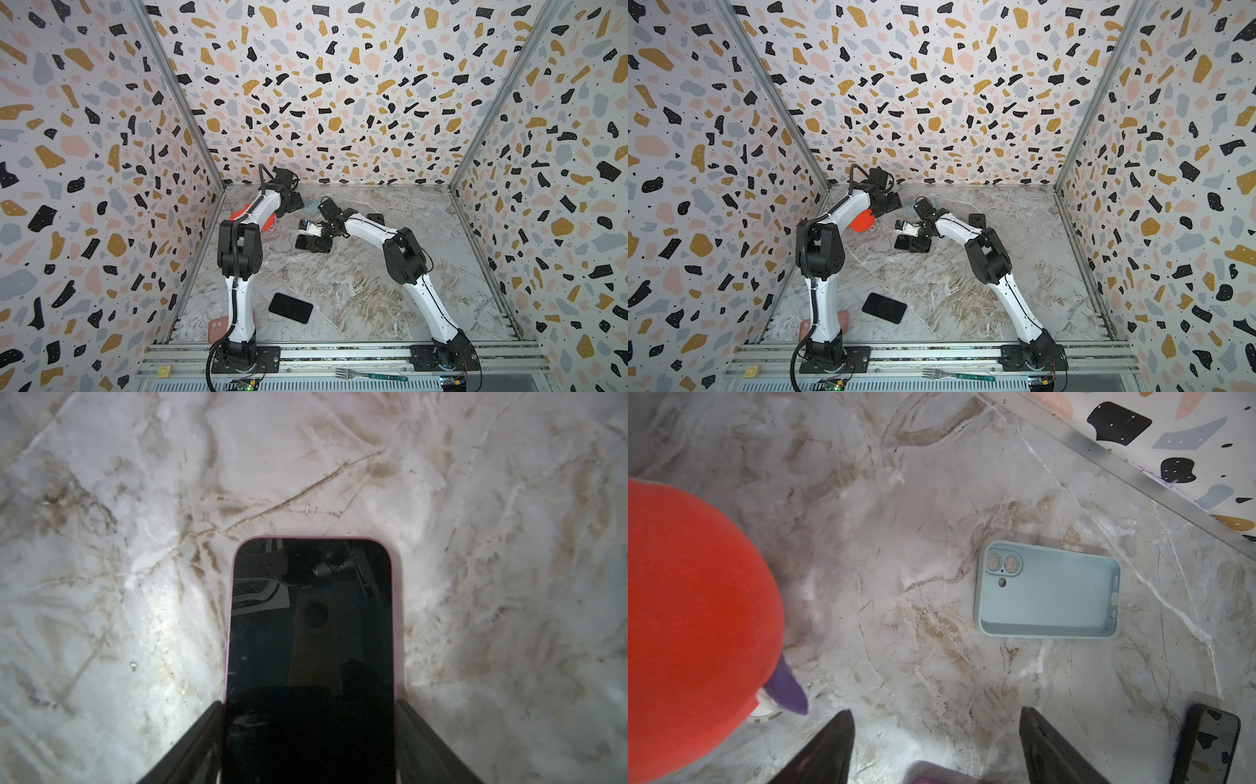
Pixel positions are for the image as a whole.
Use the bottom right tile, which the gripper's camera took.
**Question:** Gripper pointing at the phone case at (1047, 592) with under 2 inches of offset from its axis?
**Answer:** no

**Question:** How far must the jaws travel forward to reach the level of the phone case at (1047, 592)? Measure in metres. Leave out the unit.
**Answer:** 0.121

